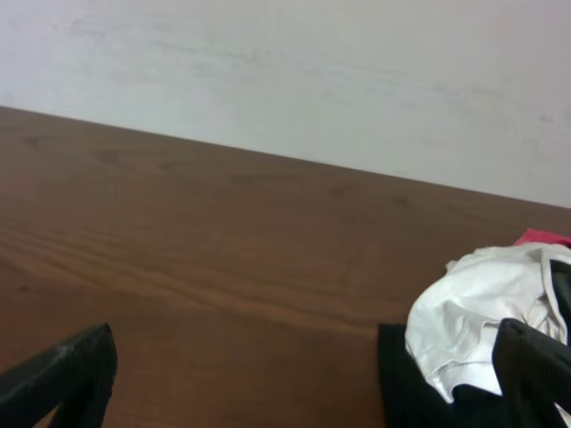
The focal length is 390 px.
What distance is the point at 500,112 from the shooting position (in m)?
0.53

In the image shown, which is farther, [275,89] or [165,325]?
[275,89]

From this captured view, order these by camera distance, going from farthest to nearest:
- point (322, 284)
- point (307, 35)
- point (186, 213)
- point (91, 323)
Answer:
point (307, 35) → point (186, 213) → point (322, 284) → point (91, 323)

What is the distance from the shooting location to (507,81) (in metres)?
0.51

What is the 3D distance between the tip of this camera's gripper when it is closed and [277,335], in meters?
0.23

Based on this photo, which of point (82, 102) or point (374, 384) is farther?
point (82, 102)

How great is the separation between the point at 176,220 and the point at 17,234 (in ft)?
0.49

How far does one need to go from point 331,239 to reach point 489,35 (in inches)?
13.40

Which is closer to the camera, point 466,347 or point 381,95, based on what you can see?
point 466,347

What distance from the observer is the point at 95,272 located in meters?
0.35

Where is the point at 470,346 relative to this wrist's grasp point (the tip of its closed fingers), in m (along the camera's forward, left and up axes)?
(0.169, -0.126, -0.058)

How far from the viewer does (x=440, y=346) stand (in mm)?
276

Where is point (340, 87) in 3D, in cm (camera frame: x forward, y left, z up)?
(54.9, -8.0, 18.1)

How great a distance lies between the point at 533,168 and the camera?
559mm

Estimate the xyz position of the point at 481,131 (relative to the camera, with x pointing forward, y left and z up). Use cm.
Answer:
(54.6, -28.4, 12.0)

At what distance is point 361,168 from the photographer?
0.60 metres

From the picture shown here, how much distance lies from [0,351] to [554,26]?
66.2 cm

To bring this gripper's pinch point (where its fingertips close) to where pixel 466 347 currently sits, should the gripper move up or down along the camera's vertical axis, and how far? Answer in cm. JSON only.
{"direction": "down", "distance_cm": 5.9}

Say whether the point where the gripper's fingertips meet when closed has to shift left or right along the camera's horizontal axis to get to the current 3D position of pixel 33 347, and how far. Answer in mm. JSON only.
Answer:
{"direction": "left", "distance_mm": 181}

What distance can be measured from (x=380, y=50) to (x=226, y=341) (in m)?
0.42

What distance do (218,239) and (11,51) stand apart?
1.608 ft

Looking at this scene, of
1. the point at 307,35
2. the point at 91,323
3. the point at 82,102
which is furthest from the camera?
the point at 82,102

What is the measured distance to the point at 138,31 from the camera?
559 mm

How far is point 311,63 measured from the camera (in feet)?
1.77

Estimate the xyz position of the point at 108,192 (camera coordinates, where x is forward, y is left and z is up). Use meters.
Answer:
(0.467, 0.210, 0.026)

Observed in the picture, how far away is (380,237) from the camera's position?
453mm

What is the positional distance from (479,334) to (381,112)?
0.37 metres
